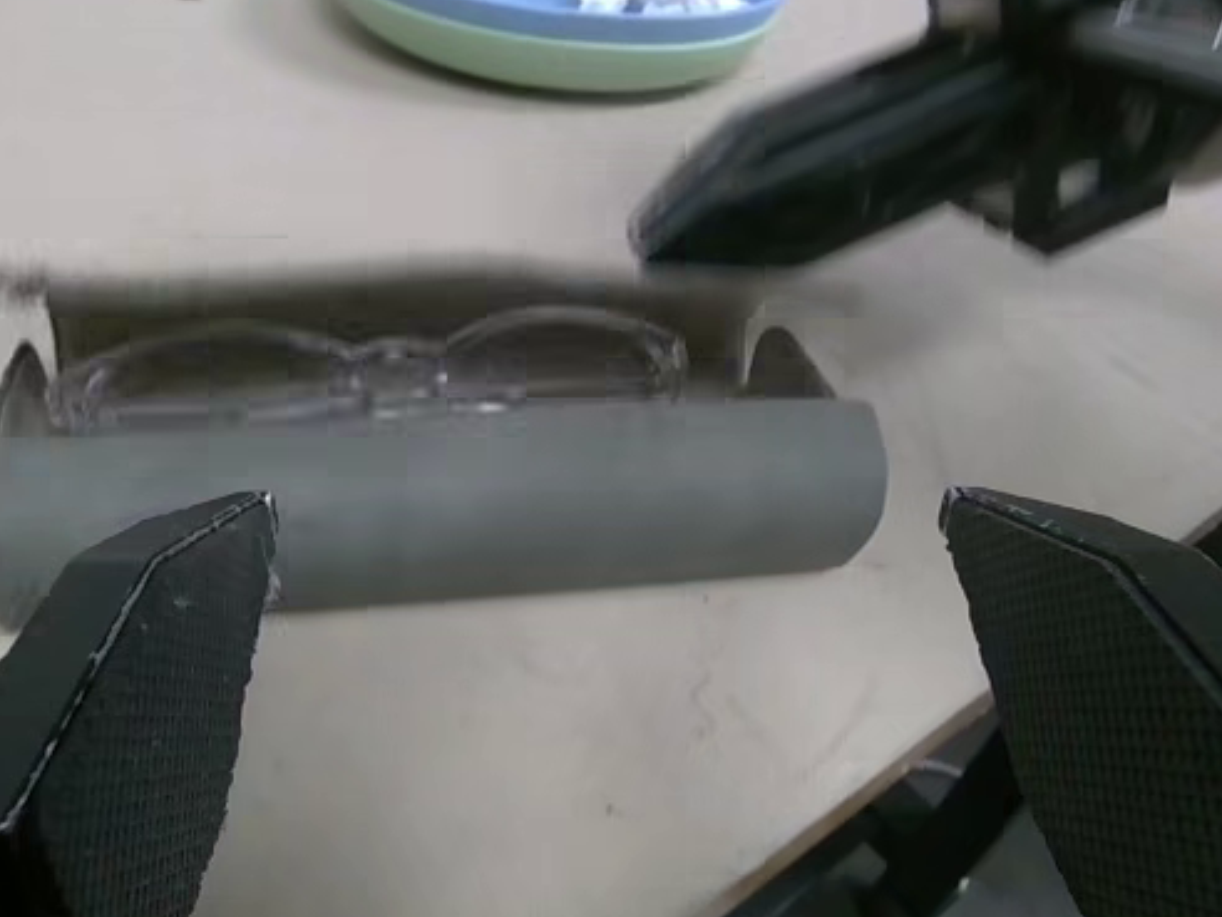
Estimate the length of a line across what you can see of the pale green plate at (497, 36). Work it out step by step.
Real size ≈ 14.2 cm
Edges: (358, 20), (735, 65)
Size in the image = sqrt((735 - 358)^2 + (65 - 20)^2) = 380 px
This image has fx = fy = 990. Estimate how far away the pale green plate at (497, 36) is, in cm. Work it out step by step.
Distance = focal length * real size / size in the image = 990 * 14.2 / 380 = 37.0 cm
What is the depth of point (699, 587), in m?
0.184
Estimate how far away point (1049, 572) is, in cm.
8.2
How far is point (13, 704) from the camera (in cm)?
6.3
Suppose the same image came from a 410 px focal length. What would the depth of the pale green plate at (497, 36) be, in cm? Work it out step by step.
Distance = focal length * real size / size in the image = 410 * 14.2 / 380 = 15.3 cm
